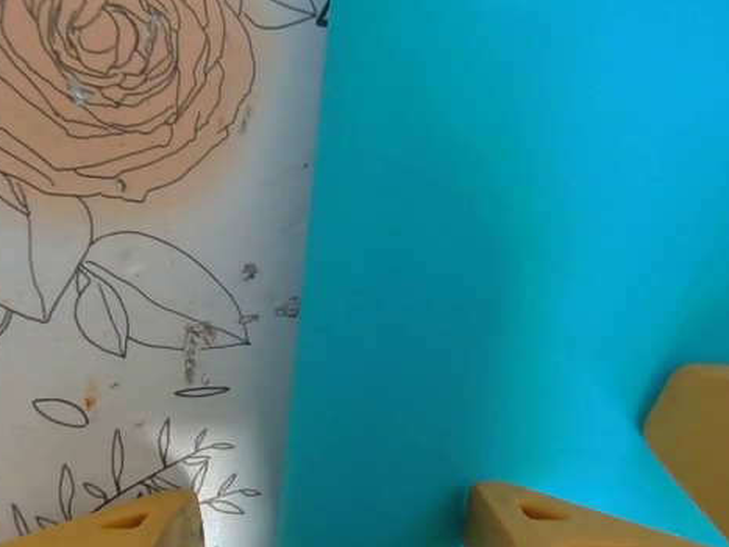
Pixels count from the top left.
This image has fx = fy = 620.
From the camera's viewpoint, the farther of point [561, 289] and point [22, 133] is point [561, 289].
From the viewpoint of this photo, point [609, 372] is 102 millimeters away.
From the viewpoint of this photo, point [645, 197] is 97 millimeters away.
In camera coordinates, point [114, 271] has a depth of 77 millimeters.
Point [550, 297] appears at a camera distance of 95 millimeters.
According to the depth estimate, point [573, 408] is 102 millimeters from the camera.
